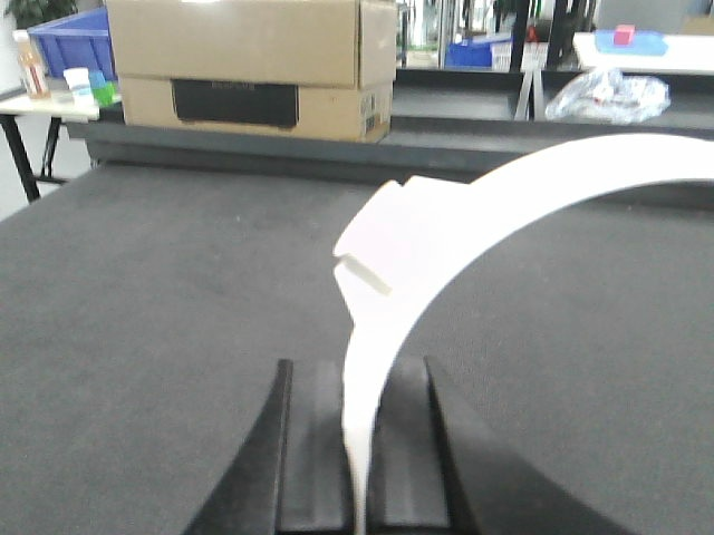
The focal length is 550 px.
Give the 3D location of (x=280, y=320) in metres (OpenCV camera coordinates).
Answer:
(-0.087, 0.081, 0.636)

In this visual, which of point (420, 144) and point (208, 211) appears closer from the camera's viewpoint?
point (208, 211)

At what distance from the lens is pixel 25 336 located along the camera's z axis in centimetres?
62.6

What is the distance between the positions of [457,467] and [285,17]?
91.0cm

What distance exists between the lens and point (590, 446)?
47.3cm

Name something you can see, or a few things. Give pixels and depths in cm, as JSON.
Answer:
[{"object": "cardboard box", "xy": [247, 38], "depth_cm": 91.2}, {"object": "small printed label", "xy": [369, 108], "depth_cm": 96.8}, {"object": "black panel", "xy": [235, 103], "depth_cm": 96.5}]

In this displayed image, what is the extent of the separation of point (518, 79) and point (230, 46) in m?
0.981

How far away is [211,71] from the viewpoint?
3.116ft

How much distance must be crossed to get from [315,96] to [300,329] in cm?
46.2

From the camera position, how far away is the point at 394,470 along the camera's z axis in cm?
8.3

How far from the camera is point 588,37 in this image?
2.065 m

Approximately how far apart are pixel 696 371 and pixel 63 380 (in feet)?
2.055

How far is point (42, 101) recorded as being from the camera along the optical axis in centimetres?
168.6

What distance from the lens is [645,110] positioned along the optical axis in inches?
54.52

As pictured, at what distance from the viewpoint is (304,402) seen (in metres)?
0.095

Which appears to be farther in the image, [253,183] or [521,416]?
[253,183]

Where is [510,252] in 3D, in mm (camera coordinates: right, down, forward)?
(208, 3, 747)

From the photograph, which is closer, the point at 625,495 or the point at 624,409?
the point at 625,495
